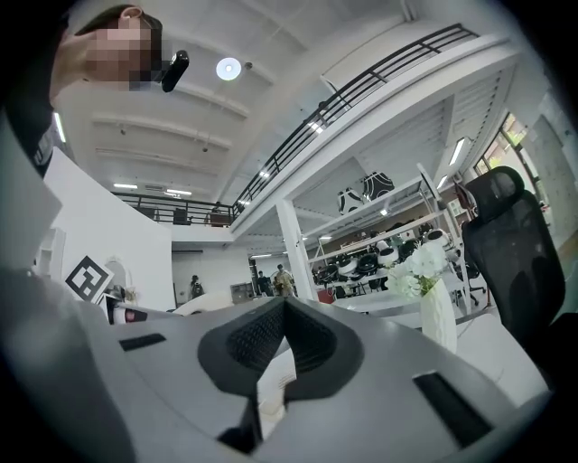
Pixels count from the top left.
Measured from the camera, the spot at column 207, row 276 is 13.6 feet away.
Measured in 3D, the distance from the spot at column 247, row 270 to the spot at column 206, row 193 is 15.8 feet.
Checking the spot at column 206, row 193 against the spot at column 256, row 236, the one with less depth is the spot at column 256, row 236.
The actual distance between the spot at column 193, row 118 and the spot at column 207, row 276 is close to 18.3 feet.
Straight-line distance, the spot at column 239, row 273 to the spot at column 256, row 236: 5.4 feet.
